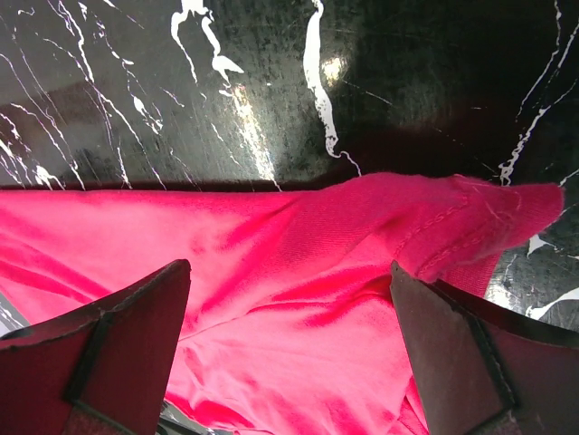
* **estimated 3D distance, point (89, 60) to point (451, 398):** 0.197 m
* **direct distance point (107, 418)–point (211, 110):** 0.114 m
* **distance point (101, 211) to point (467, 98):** 0.215 m
